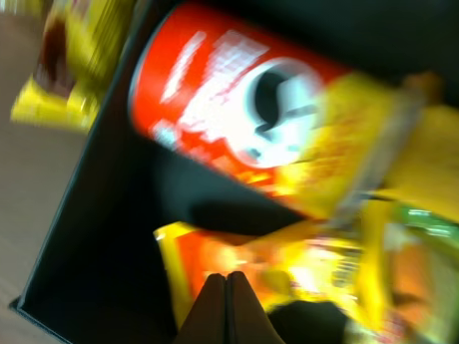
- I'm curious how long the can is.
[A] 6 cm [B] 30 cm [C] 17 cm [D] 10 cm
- D
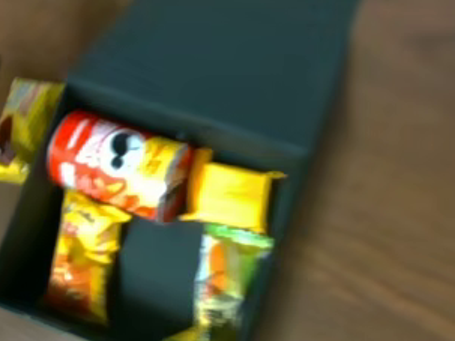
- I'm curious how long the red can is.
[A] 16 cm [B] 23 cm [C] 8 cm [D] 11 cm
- D
